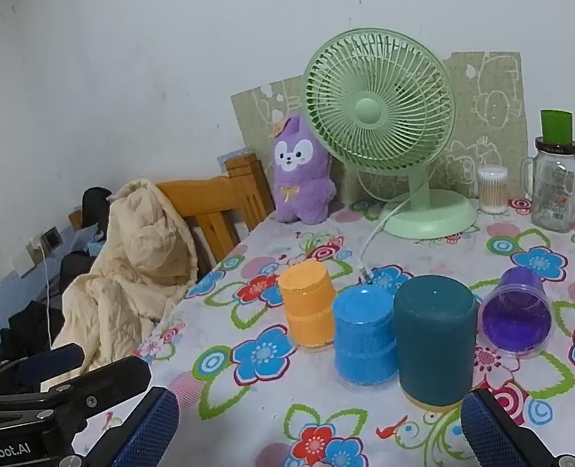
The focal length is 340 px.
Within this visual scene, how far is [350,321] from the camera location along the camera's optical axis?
0.881 feet

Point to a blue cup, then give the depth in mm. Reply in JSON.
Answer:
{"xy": [365, 335], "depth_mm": 266}

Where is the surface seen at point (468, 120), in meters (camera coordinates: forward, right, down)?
(0.547, 0.325, -0.225)

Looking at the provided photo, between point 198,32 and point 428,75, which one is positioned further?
point 198,32

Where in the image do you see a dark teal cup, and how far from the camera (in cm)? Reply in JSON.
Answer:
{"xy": [435, 337], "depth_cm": 20.7}

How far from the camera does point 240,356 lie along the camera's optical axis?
38.7 centimetres

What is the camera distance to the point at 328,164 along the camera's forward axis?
660mm

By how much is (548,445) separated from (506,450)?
0.206m

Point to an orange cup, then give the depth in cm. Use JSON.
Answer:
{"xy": [306, 305], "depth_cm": 33.9}

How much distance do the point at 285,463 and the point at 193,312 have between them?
1.026 ft

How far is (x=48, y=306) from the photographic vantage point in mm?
991

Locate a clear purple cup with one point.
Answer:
[518,311]

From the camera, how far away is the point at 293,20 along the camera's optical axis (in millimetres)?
604

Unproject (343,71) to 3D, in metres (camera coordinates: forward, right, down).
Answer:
(0.424, 0.070, -0.224)

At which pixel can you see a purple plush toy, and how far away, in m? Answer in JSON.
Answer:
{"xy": [299, 172], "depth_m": 0.654}

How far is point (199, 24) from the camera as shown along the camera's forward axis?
68.4cm

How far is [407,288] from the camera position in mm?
241

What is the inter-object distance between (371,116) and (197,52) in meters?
0.532

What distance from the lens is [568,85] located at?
1.361 feet

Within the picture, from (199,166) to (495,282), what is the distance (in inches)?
29.71

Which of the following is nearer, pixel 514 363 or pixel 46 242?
pixel 514 363

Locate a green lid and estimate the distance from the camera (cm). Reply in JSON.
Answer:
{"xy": [557, 128], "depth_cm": 37.0}

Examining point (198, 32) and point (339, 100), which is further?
point (198, 32)
